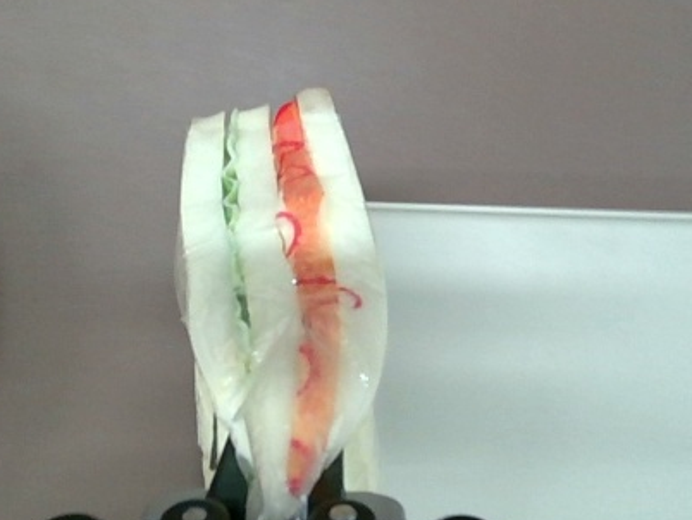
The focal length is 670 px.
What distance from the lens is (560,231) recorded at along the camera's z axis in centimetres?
39.4

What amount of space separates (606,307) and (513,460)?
10.9 centimetres

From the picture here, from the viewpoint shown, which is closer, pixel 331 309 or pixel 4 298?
pixel 331 309

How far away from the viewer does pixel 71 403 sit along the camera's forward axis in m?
0.391

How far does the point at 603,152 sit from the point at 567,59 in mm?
58

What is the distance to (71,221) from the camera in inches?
14.87

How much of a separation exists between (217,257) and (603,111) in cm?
29.4

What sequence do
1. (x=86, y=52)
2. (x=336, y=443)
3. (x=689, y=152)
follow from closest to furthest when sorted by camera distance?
(x=336, y=443) < (x=86, y=52) < (x=689, y=152)

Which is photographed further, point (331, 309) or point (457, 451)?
point (457, 451)

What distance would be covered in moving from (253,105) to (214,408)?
0.256 metres

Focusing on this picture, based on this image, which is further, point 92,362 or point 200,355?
point 92,362

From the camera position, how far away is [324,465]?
0.136m

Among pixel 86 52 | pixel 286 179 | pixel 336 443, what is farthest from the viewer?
pixel 86 52

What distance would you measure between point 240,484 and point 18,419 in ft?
1.031

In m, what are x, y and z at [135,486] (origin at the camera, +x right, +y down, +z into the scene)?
(-0.127, 0.136, 0.401)

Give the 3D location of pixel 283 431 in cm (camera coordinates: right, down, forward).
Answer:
(-1.4, 3.7, 14.4)

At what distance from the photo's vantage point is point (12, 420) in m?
0.390

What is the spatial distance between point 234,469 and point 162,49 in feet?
0.964

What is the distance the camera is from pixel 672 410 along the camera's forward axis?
1.352 feet

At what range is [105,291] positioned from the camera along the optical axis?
1.260 ft

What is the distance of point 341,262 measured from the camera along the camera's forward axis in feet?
0.563

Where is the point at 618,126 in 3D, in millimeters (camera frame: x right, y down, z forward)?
(159, -78, 388)

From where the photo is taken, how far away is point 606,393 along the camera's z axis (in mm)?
408
